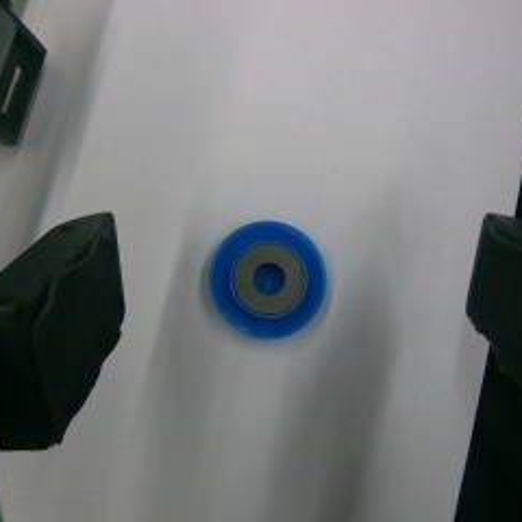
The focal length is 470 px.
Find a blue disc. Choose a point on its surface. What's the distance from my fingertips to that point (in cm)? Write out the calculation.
Where the fingertips would meet: pixel (286, 240), depth ≈ 10.8 cm
Blue disc: pixel (266, 272), depth ≈ 12.1 cm
Ahead = object depth − fingertip depth = 12.1 − 10.8 = 1.3 cm
Right of the fingertips ≈ -0.5 cm
Down from the fingertips ≈ 0.8 cm
Total distance = √(ahead² + right² + down²) = √(1.3² + (-0.5)² + 0.8²) = 1.6 cm
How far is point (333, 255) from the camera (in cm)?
12.8
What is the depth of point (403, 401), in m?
0.125
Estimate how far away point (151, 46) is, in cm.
13.0
